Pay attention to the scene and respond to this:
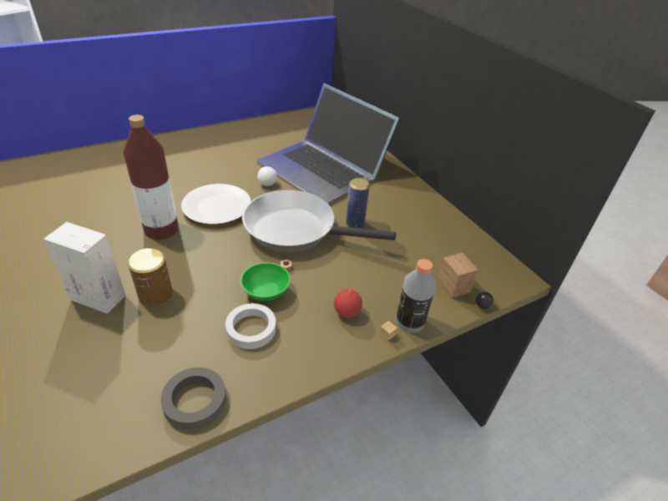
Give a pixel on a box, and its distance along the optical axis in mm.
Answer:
(86, 266), 922 mm

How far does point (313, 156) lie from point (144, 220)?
59.8 centimetres

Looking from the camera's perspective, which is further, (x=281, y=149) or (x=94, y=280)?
(x=281, y=149)

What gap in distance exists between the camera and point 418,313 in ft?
3.219

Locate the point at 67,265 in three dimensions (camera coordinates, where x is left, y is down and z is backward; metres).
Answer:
(0.537, 0.029, -0.944)

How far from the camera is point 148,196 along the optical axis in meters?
1.113

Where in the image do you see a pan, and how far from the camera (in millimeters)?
(296, 221), 1287 millimeters

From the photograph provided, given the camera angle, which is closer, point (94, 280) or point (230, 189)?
point (94, 280)

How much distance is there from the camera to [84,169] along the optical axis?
141.8 cm

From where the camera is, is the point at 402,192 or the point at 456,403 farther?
the point at 456,403

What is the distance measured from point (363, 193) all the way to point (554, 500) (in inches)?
43.62

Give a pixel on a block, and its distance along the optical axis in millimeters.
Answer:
[457, 275], 1066 millimeters

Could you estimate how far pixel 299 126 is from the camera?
5.644 feet

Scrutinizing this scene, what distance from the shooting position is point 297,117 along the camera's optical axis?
177.6 centimetres

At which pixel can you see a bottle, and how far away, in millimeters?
[416, 298], 953 millimeters

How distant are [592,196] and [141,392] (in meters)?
0.990

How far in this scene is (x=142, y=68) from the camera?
1.468m

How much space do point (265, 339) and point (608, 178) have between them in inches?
30.37

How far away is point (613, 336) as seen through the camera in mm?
1943

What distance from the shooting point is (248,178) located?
4.727 ft

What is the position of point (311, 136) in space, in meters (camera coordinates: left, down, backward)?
(0.075, -0.389, -1.600)
